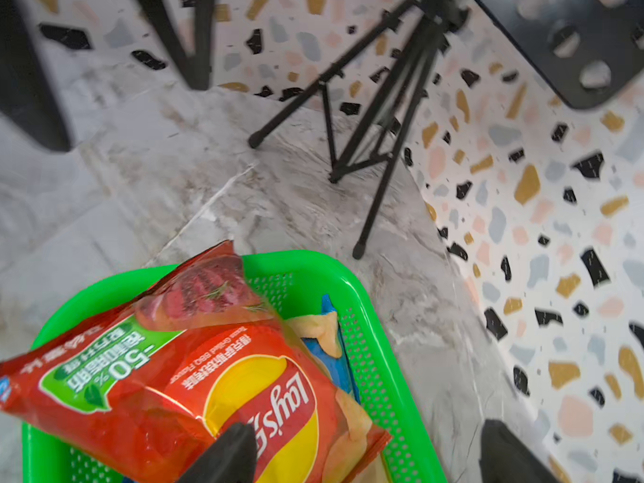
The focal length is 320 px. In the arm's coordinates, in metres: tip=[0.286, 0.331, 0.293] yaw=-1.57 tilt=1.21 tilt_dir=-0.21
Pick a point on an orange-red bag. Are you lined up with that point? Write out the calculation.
Orange-red bag: at (190, 360)
Spot straight below the gripper: (263, 481)
Offset right in the picture ≈ -0.055 m
Offset up in the picture ≈ 0.050 m
Picture right, in the arm's axes = (cos(yaw), sin(yaw)) = (cos(-1.57), sin(-1.57)) = (0.001, -1.000)
Picture up, in the arm's axes = (-sin(yaw), cos(yaw)) = (1.000, 0.001)
Move = offset right * picture right + offset up * picture up = -0.055 * (0.001, -1.000) + 0.050 * (1.000, 0.001) = (0.050, 0.055) m
Goal = tip + move = (0.286, 0.331) + (0.050, 0.055) = (0.336, 0.386) m
Length of the move = sqrt(0.050^2 + 0.055^2) = 0.074 m
Lined up (within 0.02 m)? 0.074 >= 0.02, so no
